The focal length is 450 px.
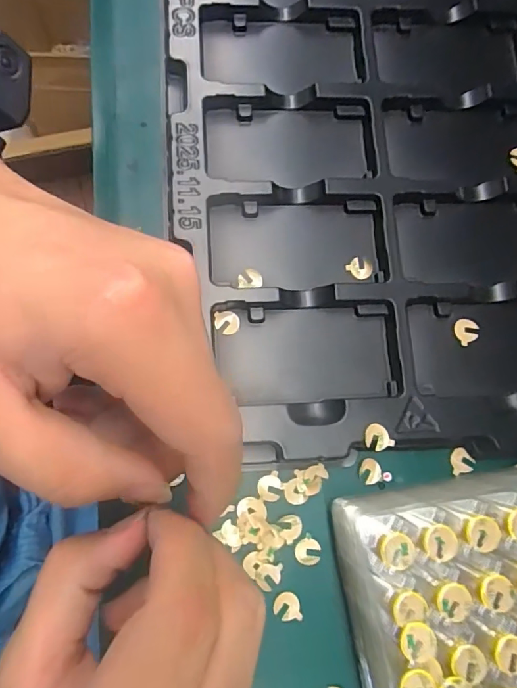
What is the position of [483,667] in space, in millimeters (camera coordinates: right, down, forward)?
(121, 176, 251)

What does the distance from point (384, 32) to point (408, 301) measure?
0.779ft

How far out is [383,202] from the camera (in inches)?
13.93

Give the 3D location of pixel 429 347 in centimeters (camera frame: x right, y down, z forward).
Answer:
(12.4, 0.3, 34.1)

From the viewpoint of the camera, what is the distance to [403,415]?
318mm

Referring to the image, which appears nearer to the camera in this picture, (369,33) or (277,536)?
(277,536)

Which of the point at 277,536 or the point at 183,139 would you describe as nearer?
the point at 277,536

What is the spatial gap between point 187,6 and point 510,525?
435mm

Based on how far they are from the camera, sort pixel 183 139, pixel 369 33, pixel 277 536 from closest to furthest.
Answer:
pixel 277 536 → pixel 183 139 → pixel 369 33

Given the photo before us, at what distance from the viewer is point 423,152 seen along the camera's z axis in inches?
14.65

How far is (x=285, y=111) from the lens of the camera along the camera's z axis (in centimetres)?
37.1

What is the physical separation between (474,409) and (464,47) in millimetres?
310

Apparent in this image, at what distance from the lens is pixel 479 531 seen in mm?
266

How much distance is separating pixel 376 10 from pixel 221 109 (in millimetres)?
161

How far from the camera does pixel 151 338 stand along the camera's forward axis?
0.11 m

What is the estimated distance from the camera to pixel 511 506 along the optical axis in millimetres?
277

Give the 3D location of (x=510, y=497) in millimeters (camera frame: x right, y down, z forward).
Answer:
(150, 92, 281)

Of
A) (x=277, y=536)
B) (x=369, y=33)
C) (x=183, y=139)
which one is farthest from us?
(x=369, y=33)

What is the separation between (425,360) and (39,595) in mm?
282

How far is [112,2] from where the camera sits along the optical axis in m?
0.39

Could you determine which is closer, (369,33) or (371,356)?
(371,356)

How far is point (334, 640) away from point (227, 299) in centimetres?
24.1

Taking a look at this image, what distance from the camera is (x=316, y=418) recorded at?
317mm
